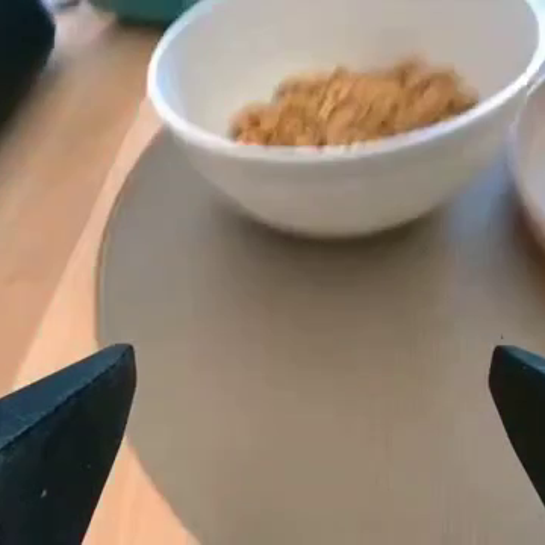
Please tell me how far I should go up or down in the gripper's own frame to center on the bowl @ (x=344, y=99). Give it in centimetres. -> 5.6 cm up
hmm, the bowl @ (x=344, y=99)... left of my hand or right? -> right
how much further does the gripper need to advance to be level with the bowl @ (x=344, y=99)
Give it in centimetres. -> ~14.7 cm
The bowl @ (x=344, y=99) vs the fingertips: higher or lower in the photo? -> higher
